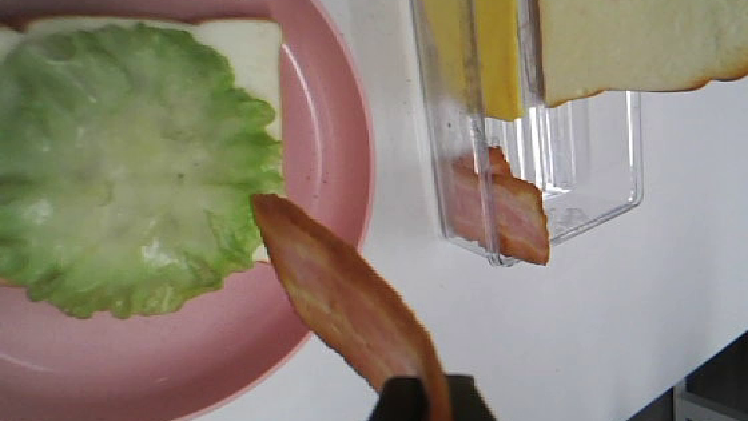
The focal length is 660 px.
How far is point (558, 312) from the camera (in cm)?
48.3
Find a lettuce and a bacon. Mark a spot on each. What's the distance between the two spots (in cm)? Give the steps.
Lettuce: at (138, 153), depth ~ 25.4 cm
Bacon: at (517, 199), depth ~ 33.0 cm
Offset across the image ~ 15.7 cm
Depth offset = 33.0 - 25.4 = 7.6 cm
Total distance = sqrt(offset across the image**2 + depth offset**2) = sqrt(15.7**2 + 7.6**2) = 17.4 cm
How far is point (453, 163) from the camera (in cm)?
37.1
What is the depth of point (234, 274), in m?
0.312
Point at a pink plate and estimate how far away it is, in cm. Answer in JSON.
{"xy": [102, 373], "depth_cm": 27.8}
